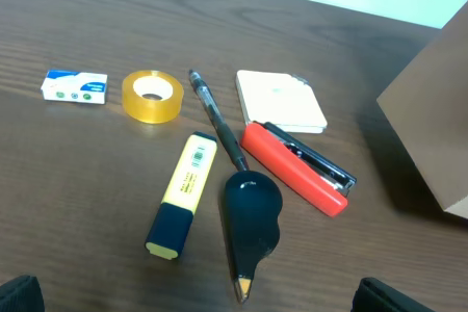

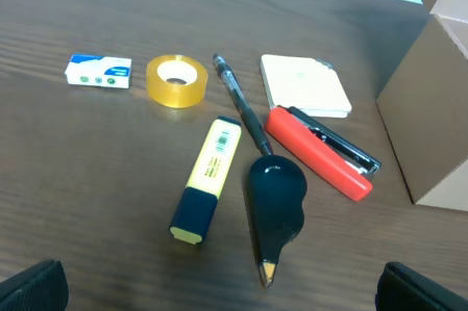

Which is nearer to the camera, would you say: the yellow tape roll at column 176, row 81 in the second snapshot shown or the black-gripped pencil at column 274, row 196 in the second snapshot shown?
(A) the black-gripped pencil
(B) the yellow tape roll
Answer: A
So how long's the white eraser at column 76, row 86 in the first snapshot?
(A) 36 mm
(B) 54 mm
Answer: B
